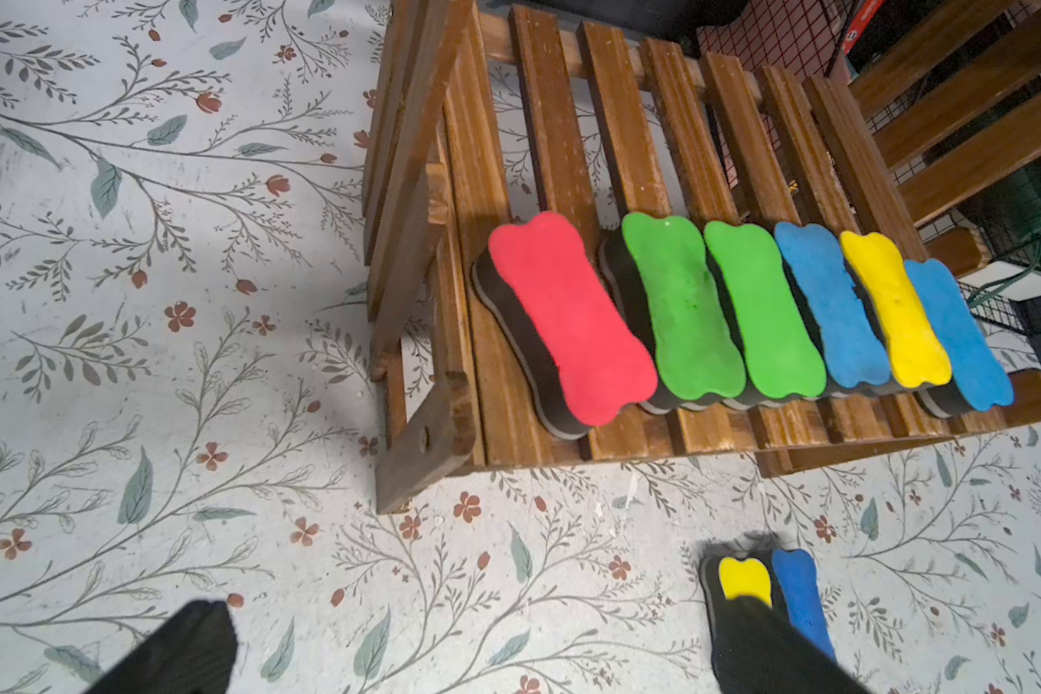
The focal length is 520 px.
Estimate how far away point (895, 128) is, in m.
0.288
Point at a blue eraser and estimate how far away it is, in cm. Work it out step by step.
Pixel: (857, 359)
Edges: (803, 225), (866, 383)
Size in pixels = √((866 − 803)² + (383 − 225)²) = 170 px
Actual size ≈ 6.7 cm
Depth = focal length × actual size / size in pixels = 520 × 6.7 / 170 = 20.5 cm
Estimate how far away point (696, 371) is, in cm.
17.1
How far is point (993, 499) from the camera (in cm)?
44.8
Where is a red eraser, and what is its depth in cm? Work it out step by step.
Pixel: (602, 359)
Edges: (509, 225), (618, 412)
Size in pixels = √((618 − 509)² + (412 − 225)²) = 216 px
Actual size ≈ 6.9 cm
Depth = focal length × actual size / size in pixels = 520 × 6.9 / 216 = 16.6 cm
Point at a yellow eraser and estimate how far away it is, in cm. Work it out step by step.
Pixel: (918, 356)
Edges: (867, 234), (927, 383)
Size in pixels = √((927 − 867)² + (383 − 234)²) = 161 px
Actual size ≈ 6.6 cm
Depth = focal length × actual size / size in pixels = 520 × 6.6 / 161 = 21.3 cm
